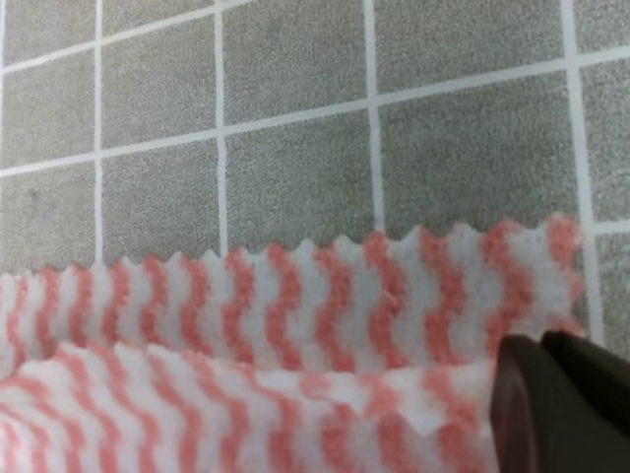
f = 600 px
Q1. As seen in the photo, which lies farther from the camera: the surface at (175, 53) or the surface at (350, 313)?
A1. the surface at (175, 53)

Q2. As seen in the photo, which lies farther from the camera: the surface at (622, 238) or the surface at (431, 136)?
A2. the surface at (431, 136)

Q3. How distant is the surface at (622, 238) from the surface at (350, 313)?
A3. 6.5 cm

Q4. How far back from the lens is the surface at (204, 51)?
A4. 18.4 cm

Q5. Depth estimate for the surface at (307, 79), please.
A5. 16.8 cm

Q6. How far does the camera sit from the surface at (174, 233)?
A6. 18.3 cm

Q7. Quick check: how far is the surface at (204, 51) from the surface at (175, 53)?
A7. 1.1 cm

